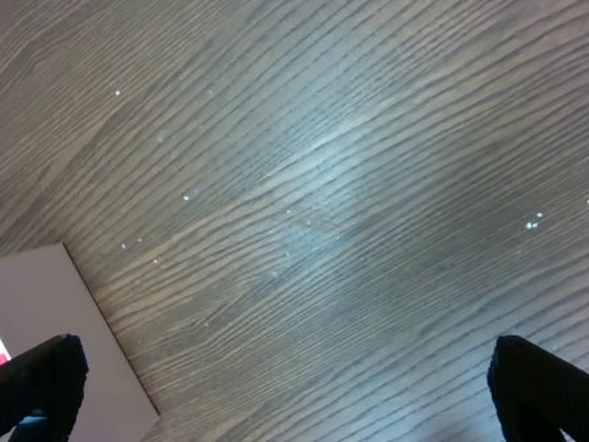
gripper has to go left to reach the box seen at column 17, row 296?
yes
Let me know the depth of the box seen at column 17, row 296.
12.7 inches
